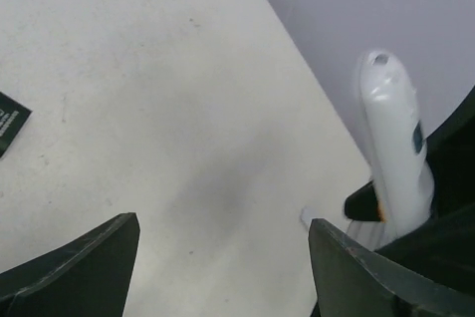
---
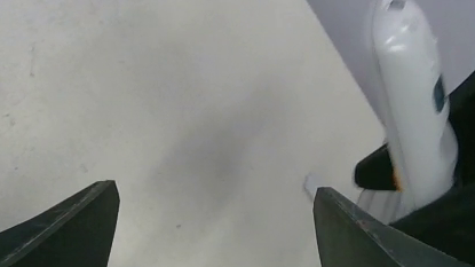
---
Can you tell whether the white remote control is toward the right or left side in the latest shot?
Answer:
right
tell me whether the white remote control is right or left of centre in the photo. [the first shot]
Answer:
right
